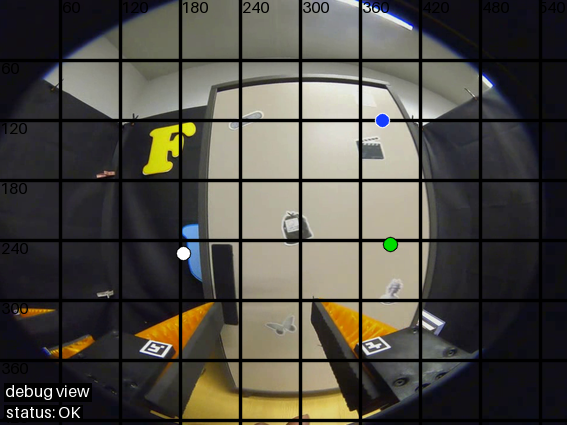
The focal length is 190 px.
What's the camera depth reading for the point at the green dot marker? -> I'd say 233 mm.
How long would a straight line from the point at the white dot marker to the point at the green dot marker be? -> The distance is about 715 mm.
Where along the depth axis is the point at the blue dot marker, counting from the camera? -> I'd say 248 mm.
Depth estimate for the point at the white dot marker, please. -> Close to 668 mm.
